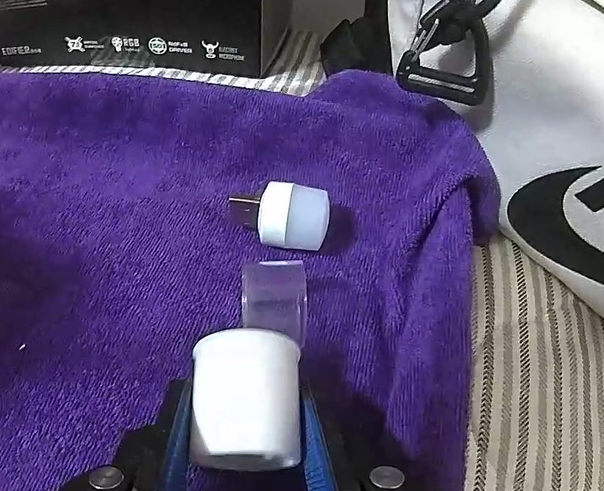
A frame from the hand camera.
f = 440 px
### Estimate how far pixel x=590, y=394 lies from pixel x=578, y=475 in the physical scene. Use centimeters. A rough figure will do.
3cm

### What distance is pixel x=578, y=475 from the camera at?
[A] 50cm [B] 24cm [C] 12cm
C

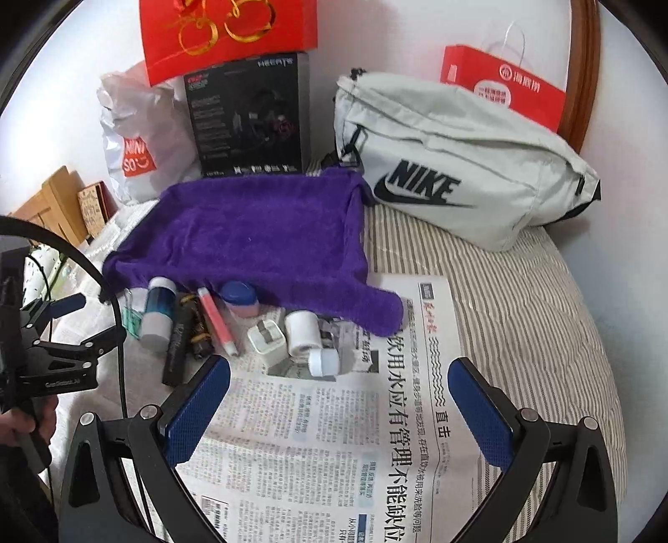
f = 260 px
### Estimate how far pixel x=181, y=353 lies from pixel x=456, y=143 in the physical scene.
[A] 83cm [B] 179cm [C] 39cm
C

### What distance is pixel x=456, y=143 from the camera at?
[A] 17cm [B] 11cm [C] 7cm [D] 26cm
D

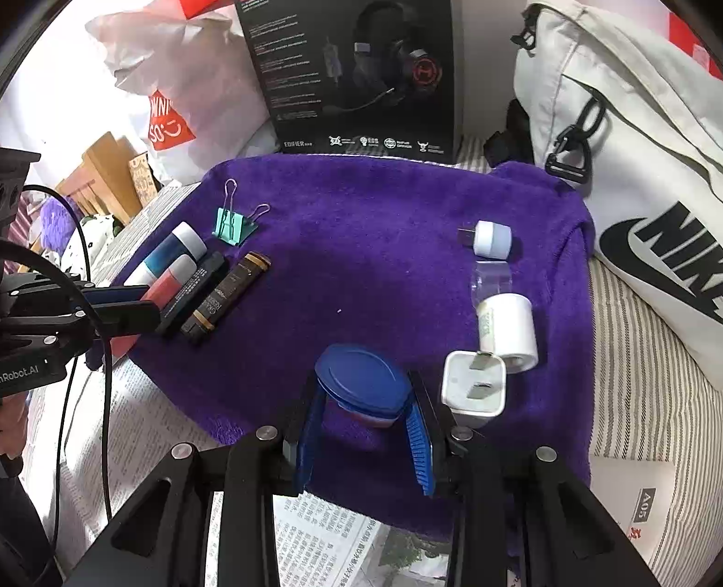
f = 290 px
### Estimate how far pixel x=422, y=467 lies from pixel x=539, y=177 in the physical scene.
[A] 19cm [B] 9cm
A

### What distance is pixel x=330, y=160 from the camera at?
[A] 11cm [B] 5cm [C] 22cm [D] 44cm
C

